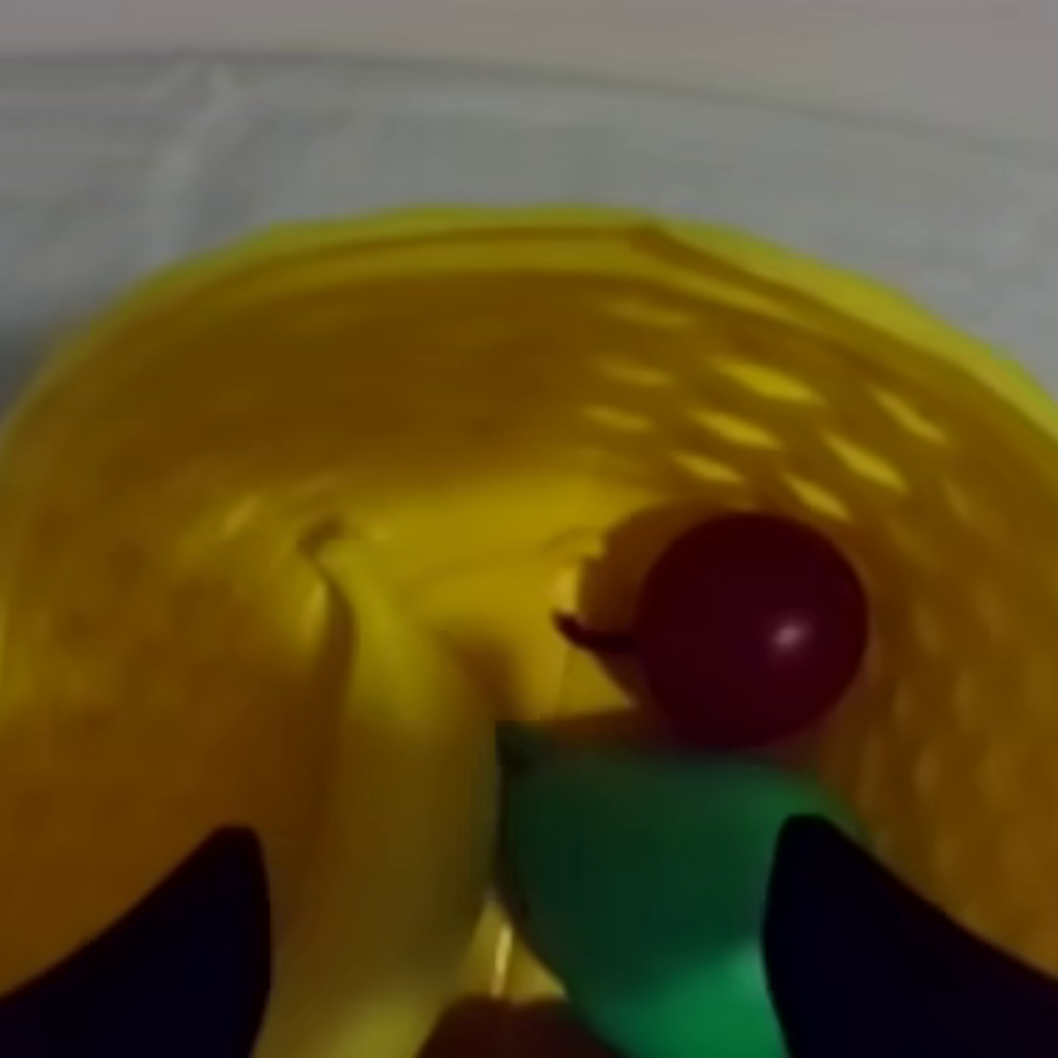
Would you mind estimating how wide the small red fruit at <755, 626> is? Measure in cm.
5.3 centimetres

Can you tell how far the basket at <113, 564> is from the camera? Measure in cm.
19.5 centimetres

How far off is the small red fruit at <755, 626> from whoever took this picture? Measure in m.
0.229 metres

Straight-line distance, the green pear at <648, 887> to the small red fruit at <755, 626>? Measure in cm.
6.0 centimetres

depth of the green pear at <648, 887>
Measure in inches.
8.1 inches

